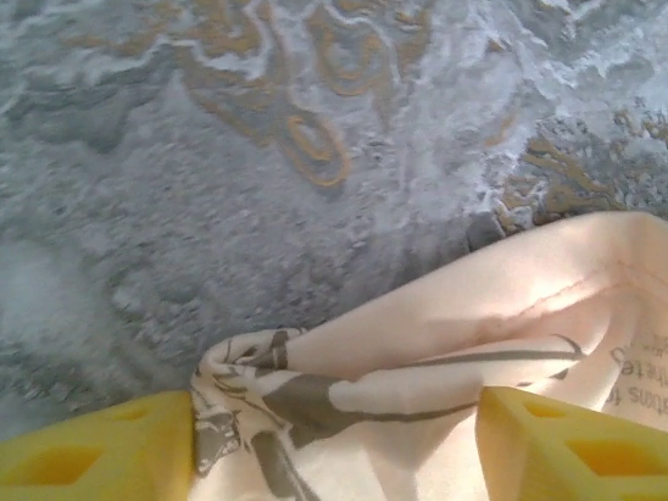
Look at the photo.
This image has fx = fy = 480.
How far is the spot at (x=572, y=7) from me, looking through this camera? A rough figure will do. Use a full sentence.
From the look of it, the spot at (x=572, y=7) is 108 mm from the camera.
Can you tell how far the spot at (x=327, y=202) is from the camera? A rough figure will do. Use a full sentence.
The distance from the camera to the spot at (x=327, y=202) is 97 mm.
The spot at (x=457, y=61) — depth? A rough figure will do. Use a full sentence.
From where the picture was taken, the spot at (x=457, y=61) is about 101 mm away.
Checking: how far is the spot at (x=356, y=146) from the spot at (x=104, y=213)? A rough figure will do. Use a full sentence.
The vector from the spot at (x=356, y=146) to the spot at (x=104, y=213) has a length of 49 mm.
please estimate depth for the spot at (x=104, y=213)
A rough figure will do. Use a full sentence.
The z-distance from the camera to the spot at (x=104, y=213) is 84 mm.
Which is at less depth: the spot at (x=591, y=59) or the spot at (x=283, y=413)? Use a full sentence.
Comparing how far the spot at (x=591, y=59) and the spot at (x=283, y=413) are from the camera, the nearer is the spot at (x=283, y=413).
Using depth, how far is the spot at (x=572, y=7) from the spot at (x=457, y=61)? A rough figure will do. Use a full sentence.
In the real scene, the spot at (x=572, y=7) and the spot at (x=457, y=61) are separated by 33 mm, point to point.
